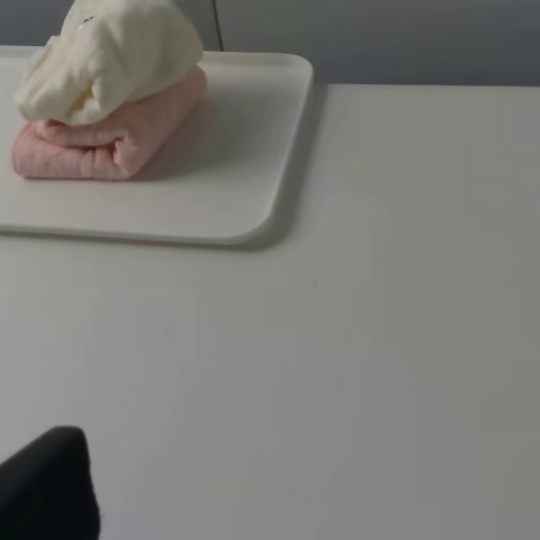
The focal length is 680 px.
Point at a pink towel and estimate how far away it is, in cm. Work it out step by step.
Pixel: (110, 149)
Edges: (17, 171), (190, 113)
Apparent size = √((190 − 17)² + (171 − 113)²) = 182 px
Physical size ≈ 15.3 cm
Depth = focal length × physical size ÷ apparent size = 680 × 15.3 ÷ 182 = 57.2 cm
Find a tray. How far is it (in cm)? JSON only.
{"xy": [210, 190], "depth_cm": 55.5}
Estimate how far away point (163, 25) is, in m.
0.578
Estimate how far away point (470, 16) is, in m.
0.690
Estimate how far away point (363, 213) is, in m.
0.530
